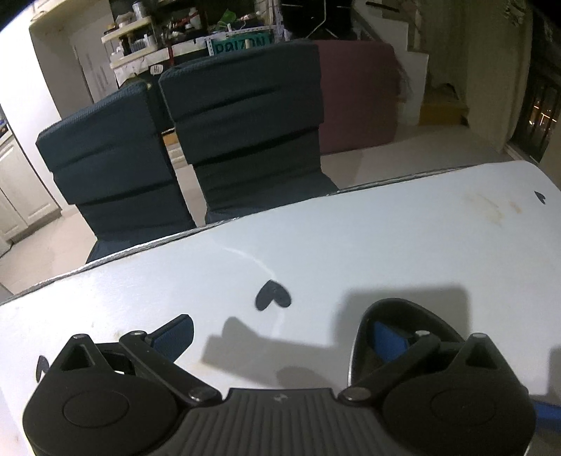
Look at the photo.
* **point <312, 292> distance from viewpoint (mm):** 195
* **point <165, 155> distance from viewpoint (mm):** 503
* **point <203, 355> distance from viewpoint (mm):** 173
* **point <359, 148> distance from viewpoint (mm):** 1588
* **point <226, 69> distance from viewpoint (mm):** 441
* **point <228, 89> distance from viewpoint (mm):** 478
